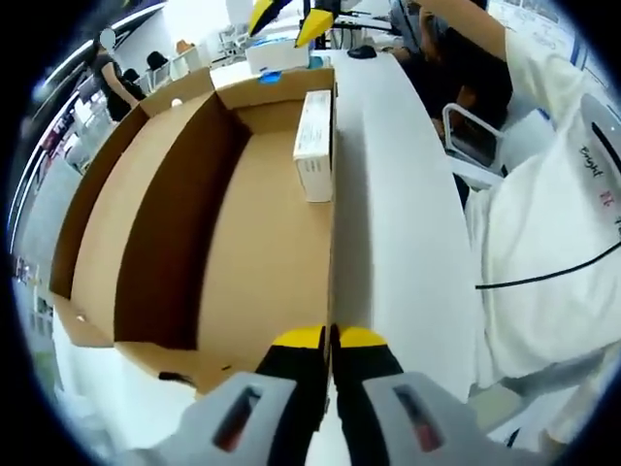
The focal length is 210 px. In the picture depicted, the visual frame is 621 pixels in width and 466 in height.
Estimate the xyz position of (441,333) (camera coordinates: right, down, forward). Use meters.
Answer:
(0.116, 0.092, 0.158)

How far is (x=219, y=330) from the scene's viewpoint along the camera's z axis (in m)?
0.170

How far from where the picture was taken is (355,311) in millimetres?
175

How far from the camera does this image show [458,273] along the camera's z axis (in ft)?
0.590

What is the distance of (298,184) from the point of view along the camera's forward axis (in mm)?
226

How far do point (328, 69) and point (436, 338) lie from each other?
30.6 cm

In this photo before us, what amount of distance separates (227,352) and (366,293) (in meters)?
0.146

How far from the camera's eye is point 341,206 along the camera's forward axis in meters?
0.218

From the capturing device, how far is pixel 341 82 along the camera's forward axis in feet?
1.125

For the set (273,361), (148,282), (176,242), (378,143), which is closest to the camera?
(273,361)

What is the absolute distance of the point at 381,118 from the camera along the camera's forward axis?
280mm

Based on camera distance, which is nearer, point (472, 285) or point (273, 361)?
point (273, 361)

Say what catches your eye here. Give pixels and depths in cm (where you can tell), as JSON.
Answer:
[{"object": "blue tissue pack", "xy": [277, 59]}, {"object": "small white carton", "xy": [312, 146], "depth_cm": 16.1}, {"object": "white counter", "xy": [397, 242], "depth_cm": 19.8}, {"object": "shoe box", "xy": [242, 251], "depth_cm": 20.5}]

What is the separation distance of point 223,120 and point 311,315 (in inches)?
10.21

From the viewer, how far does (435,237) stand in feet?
0.647

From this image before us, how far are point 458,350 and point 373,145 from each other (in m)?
0.270

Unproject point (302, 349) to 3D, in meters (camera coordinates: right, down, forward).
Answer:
(-0.009, 0.048, 0.079)
